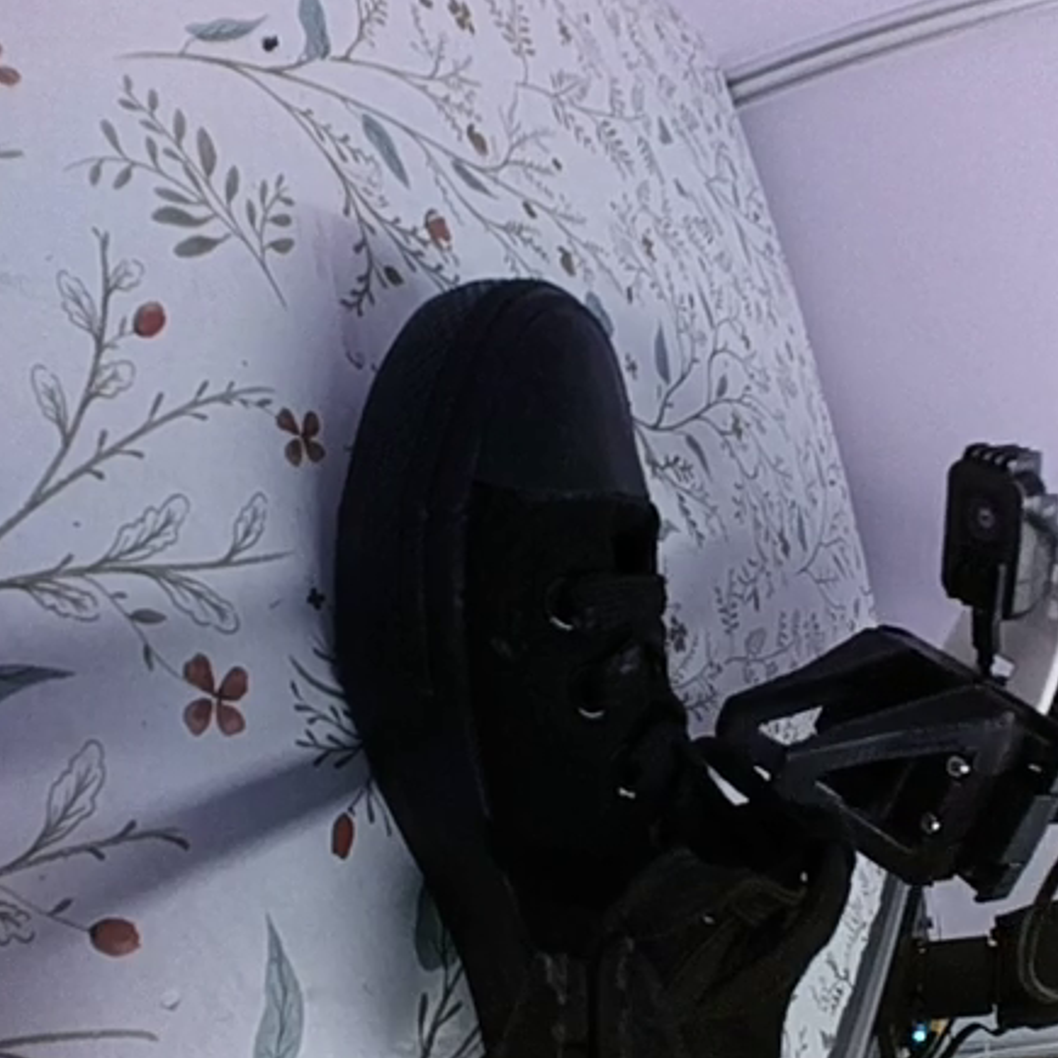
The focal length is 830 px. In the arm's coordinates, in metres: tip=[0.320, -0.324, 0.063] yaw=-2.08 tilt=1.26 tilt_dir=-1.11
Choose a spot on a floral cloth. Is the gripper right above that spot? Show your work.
Floral cloth: at (134, 232)
Going straight down, the gripper lands at: (276, 956)
Gap right in the picture ≈ -0.059 m
Gap up in the picture ≈ 0.111 m
Picture right, in the arm's axes = (cos(yaw), sin(yaw)) = (cos(-2.08), sin(-2.08)) = (-0.487, -0.873)
Picture up, in the arm's axes = (-sin(yaw), cos(yaw)) = (0.873, -0.487)
Move = gap right × picture right + gap up × picture up = -0.059 × (-0.487, -0.873) + 0.111 × (0.873, -0.487) = (0.126, -0.003) m
New position = tip + move = (0.320, -0.324) + (0.126, -0.003) = (0.446, -0.327) m
Length of the move = √(0.126² + (-0.003)²) = 0.126 m
Lined up (within 0.02 m)? 0.126 ≥ 0.02, so no
